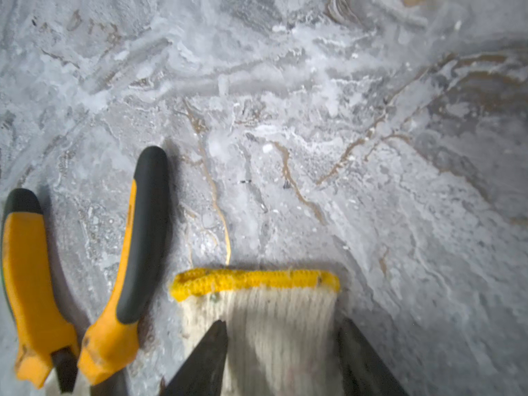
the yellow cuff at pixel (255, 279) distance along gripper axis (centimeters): 1.1
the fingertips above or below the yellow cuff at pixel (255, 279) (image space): below
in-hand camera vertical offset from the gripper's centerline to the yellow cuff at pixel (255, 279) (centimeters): 1.8 up
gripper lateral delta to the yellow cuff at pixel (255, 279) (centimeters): 1.3 to the left
